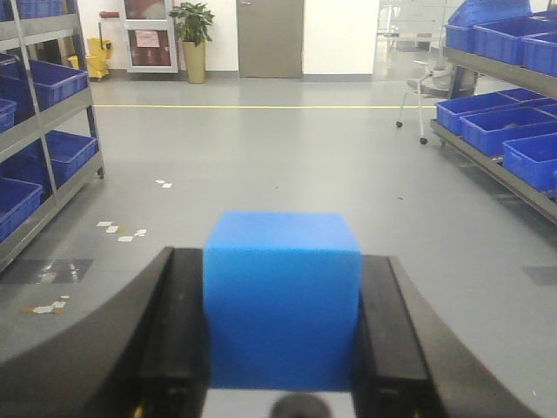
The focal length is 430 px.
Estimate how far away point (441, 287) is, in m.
1.720
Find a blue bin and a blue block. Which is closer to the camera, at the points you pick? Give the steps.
Blue bin: pixel (528, 157), depth ≈ 229.2 cm
Blue block: pixel (283, 272), depth ≈ 10.0 cm
Comparison: 10.0 < 229.2
Closer: blue block
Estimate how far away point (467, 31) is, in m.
2.623
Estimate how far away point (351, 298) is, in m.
0.094
